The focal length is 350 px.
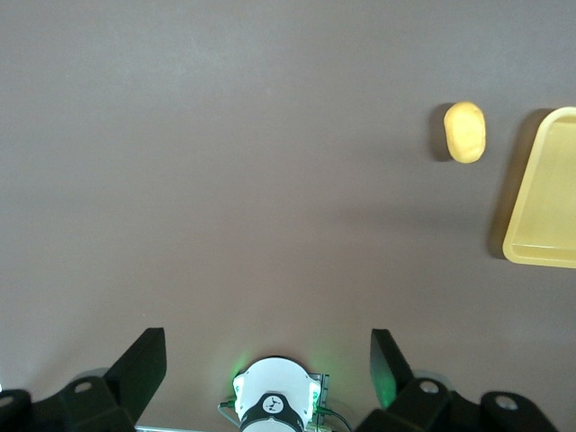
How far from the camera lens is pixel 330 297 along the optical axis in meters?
0.66

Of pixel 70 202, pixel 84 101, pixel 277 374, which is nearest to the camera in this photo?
pixel 84 101

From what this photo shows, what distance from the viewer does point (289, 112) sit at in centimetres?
56.0

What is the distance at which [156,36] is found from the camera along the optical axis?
53.3 cm

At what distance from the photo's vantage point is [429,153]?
568mm

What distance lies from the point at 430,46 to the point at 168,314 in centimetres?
66.4

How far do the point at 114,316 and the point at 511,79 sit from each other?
83.1cm

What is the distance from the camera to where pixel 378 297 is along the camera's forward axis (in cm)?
65.3

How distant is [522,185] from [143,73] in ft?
2.08

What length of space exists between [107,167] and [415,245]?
0.56m

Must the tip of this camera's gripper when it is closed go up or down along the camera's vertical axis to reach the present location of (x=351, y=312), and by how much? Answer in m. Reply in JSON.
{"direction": "down", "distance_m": 0.115}

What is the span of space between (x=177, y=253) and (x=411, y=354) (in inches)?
19.52

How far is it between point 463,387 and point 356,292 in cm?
30.8

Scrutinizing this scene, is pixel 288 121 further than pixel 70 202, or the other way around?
pixel 70 202

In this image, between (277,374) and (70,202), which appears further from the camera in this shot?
(277,374)

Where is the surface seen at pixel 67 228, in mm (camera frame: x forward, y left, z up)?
(649, 418, -16)

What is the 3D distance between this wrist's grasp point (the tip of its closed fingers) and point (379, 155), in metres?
0.47

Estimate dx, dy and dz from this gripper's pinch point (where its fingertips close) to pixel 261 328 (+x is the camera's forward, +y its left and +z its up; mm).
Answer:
(528, 48, -154)

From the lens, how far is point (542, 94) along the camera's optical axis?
53.7 centimetres

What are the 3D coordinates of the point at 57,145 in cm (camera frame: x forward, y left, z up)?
(59.8, 40.4, 12.9)

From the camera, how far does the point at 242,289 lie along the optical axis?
667 millimetres

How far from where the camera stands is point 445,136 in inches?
21.95

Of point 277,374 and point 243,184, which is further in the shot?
point 277,374

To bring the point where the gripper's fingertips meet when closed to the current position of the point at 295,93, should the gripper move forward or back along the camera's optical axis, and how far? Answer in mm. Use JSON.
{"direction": "forward", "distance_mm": 386}

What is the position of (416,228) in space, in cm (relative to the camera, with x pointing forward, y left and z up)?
(60.7, -21.9, -1.4)

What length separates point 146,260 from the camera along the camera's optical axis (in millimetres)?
660

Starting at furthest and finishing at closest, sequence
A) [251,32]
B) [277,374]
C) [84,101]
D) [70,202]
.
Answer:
[277,374]
[70,202]
[84,101]
[251,32]
